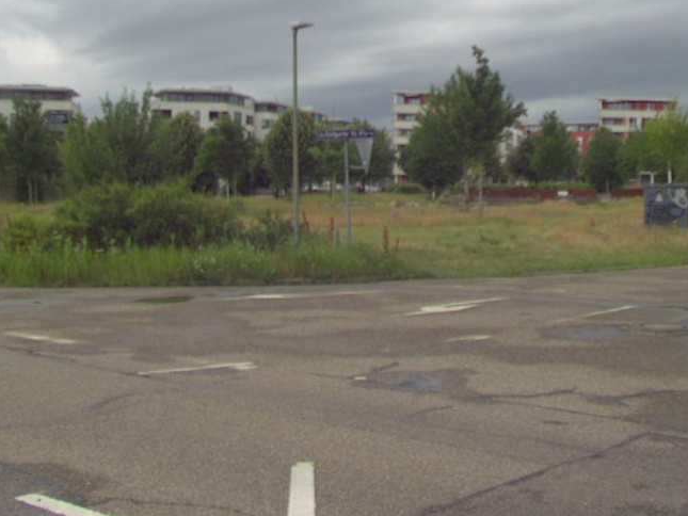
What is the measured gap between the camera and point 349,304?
16.1 meters

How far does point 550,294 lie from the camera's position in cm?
1730

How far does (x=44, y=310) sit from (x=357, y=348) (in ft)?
22.0

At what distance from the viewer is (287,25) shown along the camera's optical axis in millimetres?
22403

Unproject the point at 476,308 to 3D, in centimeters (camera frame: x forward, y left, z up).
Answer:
(1504, -185, -68)

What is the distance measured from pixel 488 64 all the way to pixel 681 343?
30987mm

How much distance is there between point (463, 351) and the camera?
10.9 metres

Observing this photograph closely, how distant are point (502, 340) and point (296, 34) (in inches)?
490

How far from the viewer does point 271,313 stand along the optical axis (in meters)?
14.8

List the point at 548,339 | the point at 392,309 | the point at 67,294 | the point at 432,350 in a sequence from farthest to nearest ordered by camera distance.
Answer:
the point at 67,294
the point at 392,309
the point at 548,339
the point at 432,350

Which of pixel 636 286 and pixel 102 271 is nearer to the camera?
pixel 636 286

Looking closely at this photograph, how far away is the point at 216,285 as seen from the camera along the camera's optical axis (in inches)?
822

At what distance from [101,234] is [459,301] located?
9.73 metres

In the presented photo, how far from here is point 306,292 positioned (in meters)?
18.8

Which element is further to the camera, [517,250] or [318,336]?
[517,250]

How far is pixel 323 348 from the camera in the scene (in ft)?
37.0

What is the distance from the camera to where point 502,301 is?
1619cm

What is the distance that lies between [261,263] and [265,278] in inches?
16.7

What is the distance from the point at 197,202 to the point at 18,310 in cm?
759

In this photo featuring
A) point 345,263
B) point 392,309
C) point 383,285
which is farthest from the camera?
point 345,263

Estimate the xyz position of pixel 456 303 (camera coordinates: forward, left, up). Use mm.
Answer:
(15974, -1665, -643)

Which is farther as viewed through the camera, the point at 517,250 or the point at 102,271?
the point at 517,250

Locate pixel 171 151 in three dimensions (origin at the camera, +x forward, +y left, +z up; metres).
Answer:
(25.10, 4.11, 2.47)
